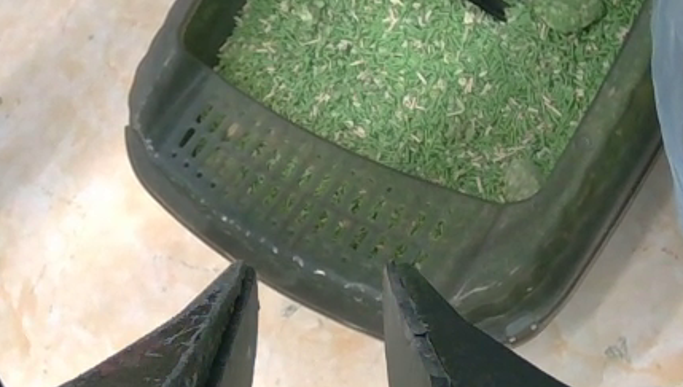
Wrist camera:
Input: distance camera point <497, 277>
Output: From the lens, point <497, 277> is about 27.7 cm away.
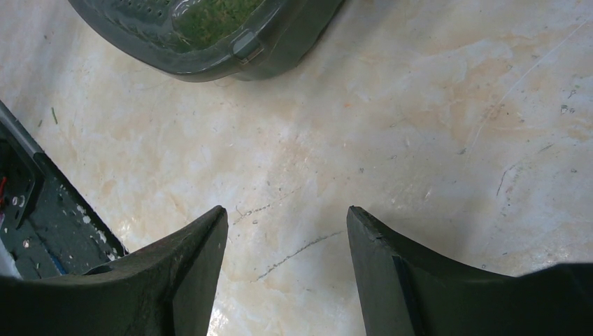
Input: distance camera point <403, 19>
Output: From the lens, point <403, 19> is about 16.7 cm away.
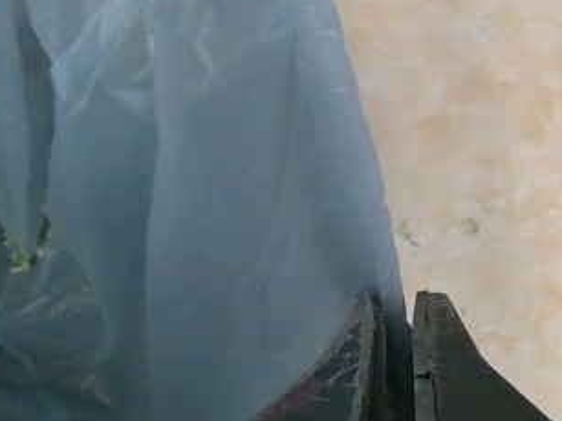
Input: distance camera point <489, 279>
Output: From the lens, point <489, 279> is about 46.3 cm away.
